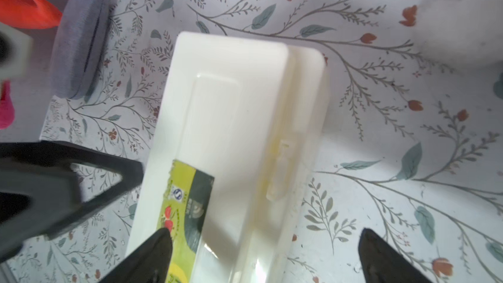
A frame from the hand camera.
> Where does the yellow-green label sit laterally compared with the fingertips? Measure in centimeters. Return JSON. Use signs: + is right.
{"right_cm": -4.3}
> Would the hand remain short of the yellow-green label following a 5 cm forward move along its axis? Return JSON.
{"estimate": false}
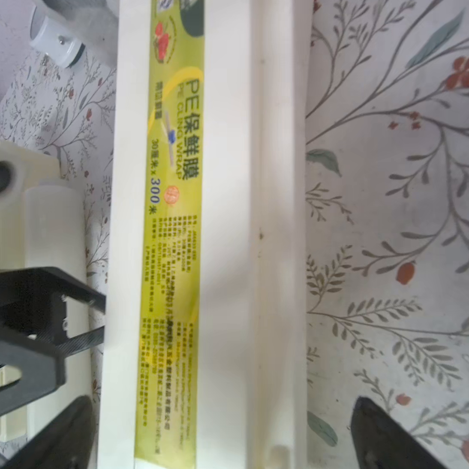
> Where does the yellow-green label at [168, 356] sit laterally compared with the fingertips? Measure in centimeters. Return JSON. Count right as positive.
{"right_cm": -2.7}
> Would the hand remain short of the yellow-green label following a 2 cm forward move along its axis? Return JSON.
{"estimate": true}
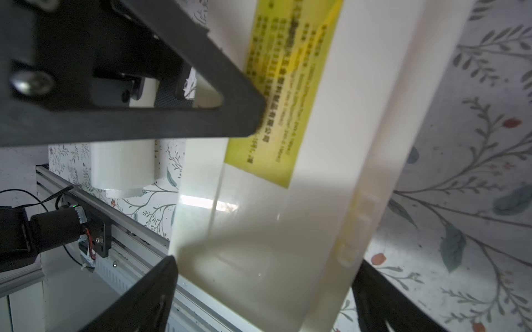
> Where does the yellow-green label sit laterally compared with the fingertips? Measure in centimeters. Return JSON. Positive means right.
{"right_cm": 1.0}
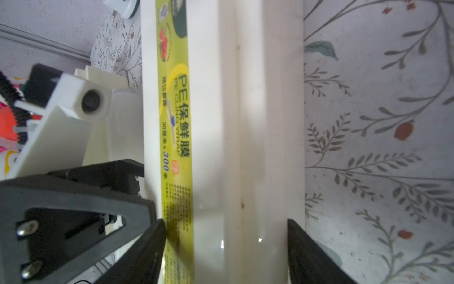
> Where does the yellow-green label sit laterally compared with the fingertips? Measure in centimeters. Return JSON. Positive means right.
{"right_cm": -3.4}
